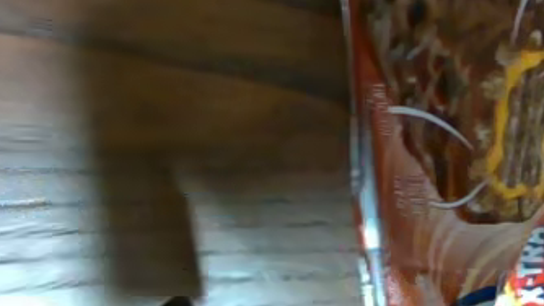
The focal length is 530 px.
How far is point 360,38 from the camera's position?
0.270 ft

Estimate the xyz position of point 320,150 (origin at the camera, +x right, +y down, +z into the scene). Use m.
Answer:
(0.010, 0.000, 0.106)

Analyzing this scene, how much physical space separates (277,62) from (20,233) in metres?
0.056

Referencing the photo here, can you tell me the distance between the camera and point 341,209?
0.358ft

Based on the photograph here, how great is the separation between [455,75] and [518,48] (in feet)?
0.040

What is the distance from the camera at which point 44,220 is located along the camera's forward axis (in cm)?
10.4

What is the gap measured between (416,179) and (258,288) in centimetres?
4.6

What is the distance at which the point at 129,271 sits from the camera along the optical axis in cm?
10.8

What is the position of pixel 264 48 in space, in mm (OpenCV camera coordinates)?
(-1, -20, 100)

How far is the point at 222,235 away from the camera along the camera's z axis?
0.355 feet

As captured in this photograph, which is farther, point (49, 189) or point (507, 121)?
point (49, 189)

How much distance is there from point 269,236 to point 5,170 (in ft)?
0.159

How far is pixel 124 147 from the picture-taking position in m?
0.102

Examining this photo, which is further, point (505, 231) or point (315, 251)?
point (315, 251)

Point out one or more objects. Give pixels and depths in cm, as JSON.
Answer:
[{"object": "red-brown foil-wrapped chocolate snack bar", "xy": [455, 98], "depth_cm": 7.9}]

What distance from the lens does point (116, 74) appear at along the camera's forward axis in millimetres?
99

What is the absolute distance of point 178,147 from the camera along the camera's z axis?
0.337ft
